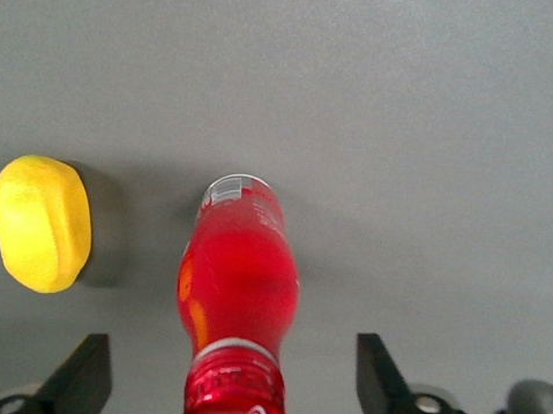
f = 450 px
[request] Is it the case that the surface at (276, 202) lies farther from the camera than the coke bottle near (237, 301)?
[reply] yep
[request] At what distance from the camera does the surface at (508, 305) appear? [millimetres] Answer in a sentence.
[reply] It's about 318 mm away.
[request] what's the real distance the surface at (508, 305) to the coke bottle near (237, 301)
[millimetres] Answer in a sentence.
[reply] It comes to 256 mm.
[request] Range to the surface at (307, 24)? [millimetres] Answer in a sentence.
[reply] It's roughly 253 mm from the lens.
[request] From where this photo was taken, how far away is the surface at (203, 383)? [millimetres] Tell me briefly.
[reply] 105 mm from the camera.
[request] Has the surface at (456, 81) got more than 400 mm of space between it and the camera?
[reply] nope
